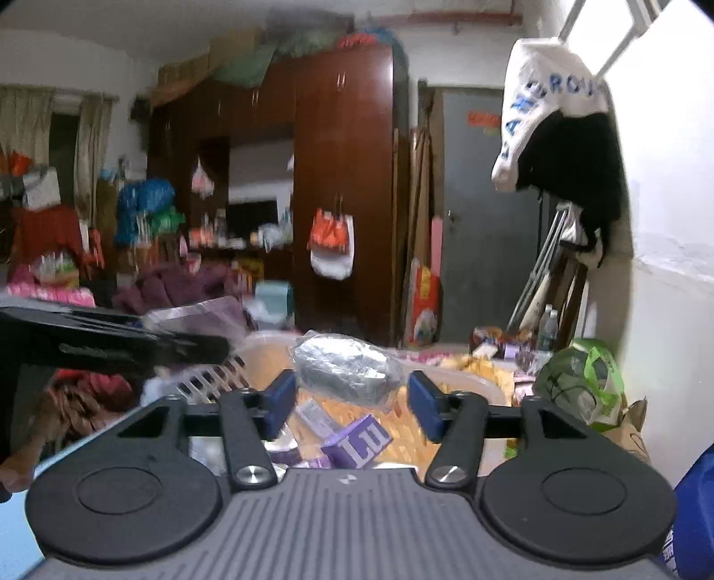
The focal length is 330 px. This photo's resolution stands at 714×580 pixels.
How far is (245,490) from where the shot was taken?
0.05 metres

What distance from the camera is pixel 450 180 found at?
2377mm

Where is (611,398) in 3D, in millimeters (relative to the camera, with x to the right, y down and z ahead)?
(503, 195, 486)

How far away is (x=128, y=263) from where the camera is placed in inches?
105.48

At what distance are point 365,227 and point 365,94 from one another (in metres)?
1.02

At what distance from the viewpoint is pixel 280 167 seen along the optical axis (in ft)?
9.81

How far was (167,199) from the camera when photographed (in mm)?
2748

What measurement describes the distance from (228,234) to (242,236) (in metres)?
0.20

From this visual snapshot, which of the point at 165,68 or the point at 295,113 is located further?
the point at 165,68

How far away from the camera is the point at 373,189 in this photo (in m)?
2.28

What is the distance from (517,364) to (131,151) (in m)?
4.22

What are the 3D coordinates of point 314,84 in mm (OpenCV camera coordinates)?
(-310, -1680, 2213)

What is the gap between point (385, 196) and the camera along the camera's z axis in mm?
2260

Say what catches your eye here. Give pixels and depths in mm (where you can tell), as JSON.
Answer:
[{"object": "green bag", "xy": [580, 383]}, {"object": "purple box", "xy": [357, 441], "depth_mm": 295}, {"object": "dark wooden wardrobe", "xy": [343, 191], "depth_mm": 2351}, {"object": "silver foil bag", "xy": [348, 367], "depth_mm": 136}, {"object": "blue bag", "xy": [696, 512]}, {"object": "white slatted basket", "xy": [209, 379]}]

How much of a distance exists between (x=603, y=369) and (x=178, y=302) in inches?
44.42

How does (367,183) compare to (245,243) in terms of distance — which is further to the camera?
(245,243)

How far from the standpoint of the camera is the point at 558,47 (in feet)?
2.55

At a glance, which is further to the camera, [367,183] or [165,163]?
[165,163]
